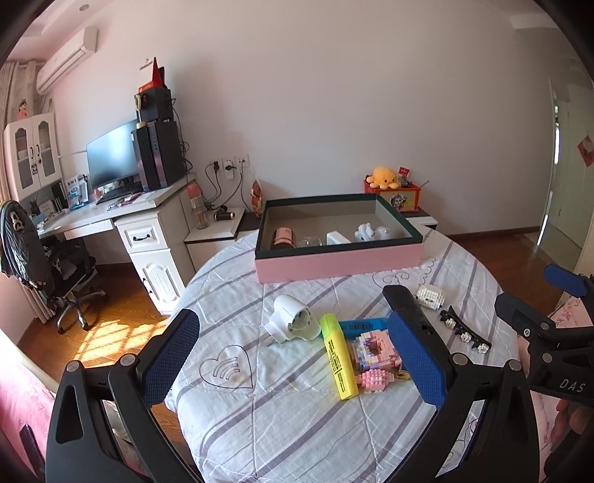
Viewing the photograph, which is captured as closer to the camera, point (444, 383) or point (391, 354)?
point (444, 383)

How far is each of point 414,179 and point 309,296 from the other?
1492mm

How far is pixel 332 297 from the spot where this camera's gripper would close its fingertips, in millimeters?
208

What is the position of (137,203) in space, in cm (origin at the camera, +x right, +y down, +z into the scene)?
(-73.3, -19.4, 89.9)

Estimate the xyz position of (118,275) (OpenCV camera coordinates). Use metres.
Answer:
(-1.599, 0.286, 1.661)

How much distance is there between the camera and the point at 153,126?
0.904 metres

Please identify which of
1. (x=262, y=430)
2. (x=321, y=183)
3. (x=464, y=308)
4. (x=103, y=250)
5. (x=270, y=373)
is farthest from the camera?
(x=103, y=250)

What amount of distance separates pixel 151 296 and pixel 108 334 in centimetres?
49.1

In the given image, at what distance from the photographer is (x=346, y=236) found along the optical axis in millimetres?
470

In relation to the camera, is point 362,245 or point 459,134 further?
point 459,134

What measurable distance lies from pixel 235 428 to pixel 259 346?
0.109m

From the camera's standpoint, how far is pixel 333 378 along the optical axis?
8.35 inches

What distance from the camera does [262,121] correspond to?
1.234 metres

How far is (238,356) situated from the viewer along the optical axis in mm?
244

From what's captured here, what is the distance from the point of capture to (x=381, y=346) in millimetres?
218

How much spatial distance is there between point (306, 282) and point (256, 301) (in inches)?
3.39

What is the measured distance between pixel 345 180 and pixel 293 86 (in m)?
0.693

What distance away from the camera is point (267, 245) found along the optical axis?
0.415m

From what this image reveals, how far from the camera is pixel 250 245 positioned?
18.81 inches

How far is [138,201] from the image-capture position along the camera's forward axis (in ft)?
3.043

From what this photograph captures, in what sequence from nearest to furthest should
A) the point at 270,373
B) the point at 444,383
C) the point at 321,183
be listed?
the point at 444,383
the point at 270,373
the point at 321,183

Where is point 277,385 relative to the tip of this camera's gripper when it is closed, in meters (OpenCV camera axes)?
(-0.015, 0.114, 0.079)

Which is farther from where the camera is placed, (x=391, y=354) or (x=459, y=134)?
(x=459, y=134)

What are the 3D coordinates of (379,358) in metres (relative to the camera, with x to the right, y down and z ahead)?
(0.091, 0.117, 0.203)

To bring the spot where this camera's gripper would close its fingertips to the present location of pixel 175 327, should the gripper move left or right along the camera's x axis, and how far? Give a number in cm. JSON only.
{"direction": "left", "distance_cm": 5.1}

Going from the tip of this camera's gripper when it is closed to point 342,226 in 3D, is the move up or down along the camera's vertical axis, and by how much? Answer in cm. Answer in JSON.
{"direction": "up", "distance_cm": 7.5}

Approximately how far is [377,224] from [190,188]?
100.1 cm
